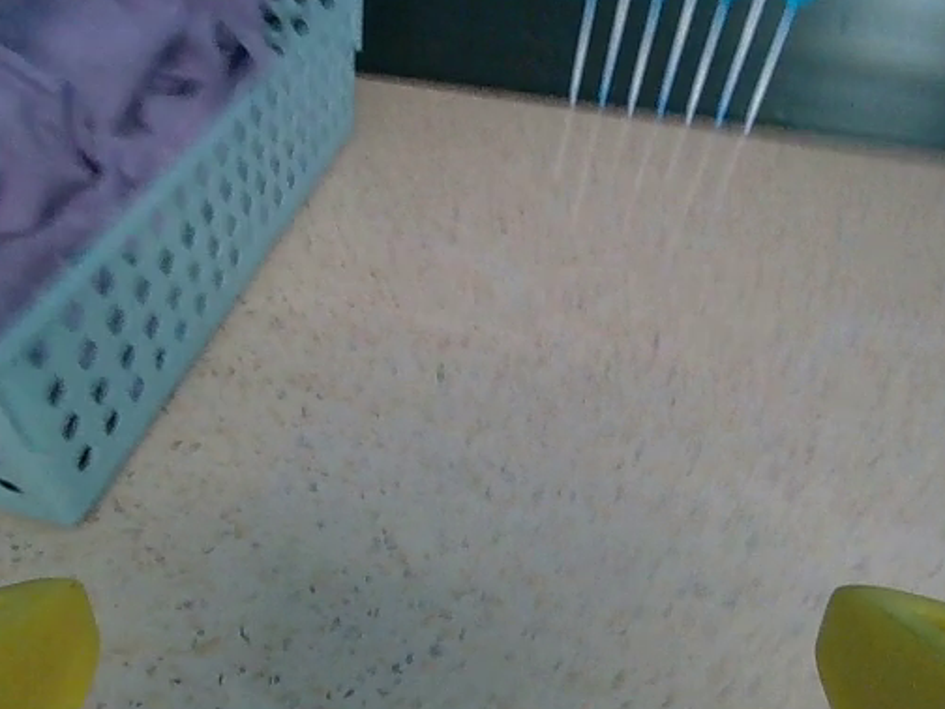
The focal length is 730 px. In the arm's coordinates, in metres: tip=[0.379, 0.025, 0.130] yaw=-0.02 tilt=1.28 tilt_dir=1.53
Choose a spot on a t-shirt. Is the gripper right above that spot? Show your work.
T-shirt: pixel (15, 113)
Going straight down, the gripper lands: below the picture
Error right in the picture ≈ -0.160 m
Error up in the picture ≈ 0.208 m
Picture right, in the arm's axes = (cos(yaw), sin(yaw)) = (cos(-0.02), sin(-0.02)) = (1.000, -0.020)
Picture up, in the arm's axes = (-sin(yaw), cos(yaw)) = (0.020, 1.000)
Move = error right · picture right + error up · picture up = -0.160 · (1.000, -0.020) + 0.208 · (0.020, 1.000) = (-0.156, 0.211) m
Target = tip + move = (0.379, 0.025) + (-0.156, 0.211) = (0.223, 0.236) m
Distance to move = √((-0.156)² + 0.211²) = 0.262 m
Lined up (within 0.02 m)? 0.262 ≥ 0.02, so no
